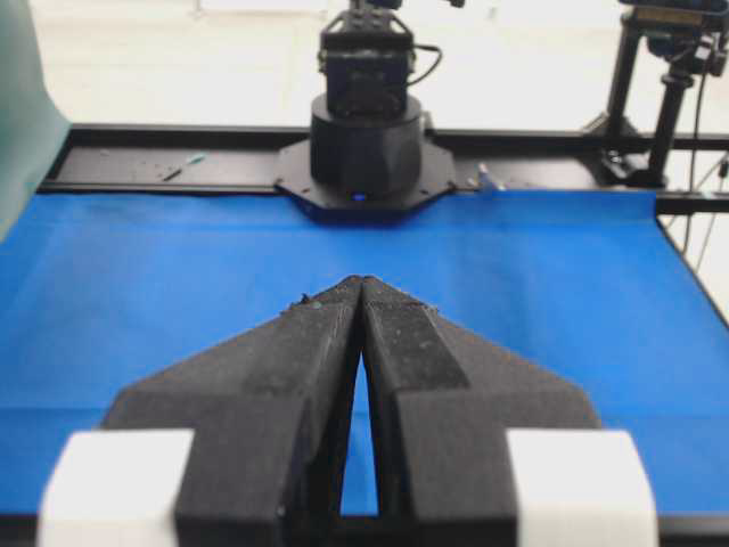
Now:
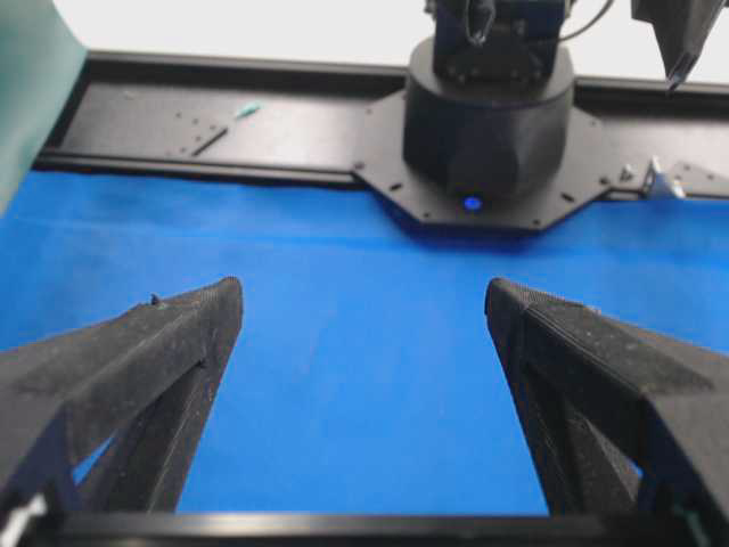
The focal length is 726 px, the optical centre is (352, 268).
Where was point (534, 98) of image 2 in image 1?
[395, 121]
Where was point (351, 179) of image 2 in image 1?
[274, 190]
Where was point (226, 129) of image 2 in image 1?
[180, 170]
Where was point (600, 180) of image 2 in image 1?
[447, 182]
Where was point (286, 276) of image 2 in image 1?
[230, 247]
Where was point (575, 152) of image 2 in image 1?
[431, 168]
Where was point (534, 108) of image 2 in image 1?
[395, 128]
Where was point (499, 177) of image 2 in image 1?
[376, 178]
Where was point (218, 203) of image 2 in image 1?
[178, 208]
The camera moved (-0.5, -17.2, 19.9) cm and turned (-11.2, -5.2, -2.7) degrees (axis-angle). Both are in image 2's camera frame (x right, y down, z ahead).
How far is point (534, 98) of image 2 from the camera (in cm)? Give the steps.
In image 1: (395, 121)
Lens distortion: small
Corrected for the turn = (395, 121) rotated by (11.2, 5.2, 2.7) degrees = (478, -33)
Parallax in y = -33 - 98 = -131 px
Pixels from centre = -33 - 268 = -301 px
Depth = (focal length * move down - pixels from centre * move ahead) / parallax = (726 * (-17.2) - (-301) * 19.9) / (-131) = (-12487.2 - (-5989.9)) / (-131) = -6497.3 / (-131) = 49.6 cm
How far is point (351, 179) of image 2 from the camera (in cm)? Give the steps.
In image 1: (274, 190)
Lens distortion: small
Corrected for the turn = (274, 190) rotated by (11.2, 5.2, 2.7) degrees = (346, 40)
Parallax in y = 40 - 179 = -139 px
Pixels from centre = 40 - 268 = -228 px
Depth = (focal length * move down - pixels from centre * move ahead) / parallax = (726 * (-17.2) - (-228) * 19.9) / (-139) = (-12487.2 - (-4537.2)) / (-139) = -7950 / (-139) = 57.2 cm
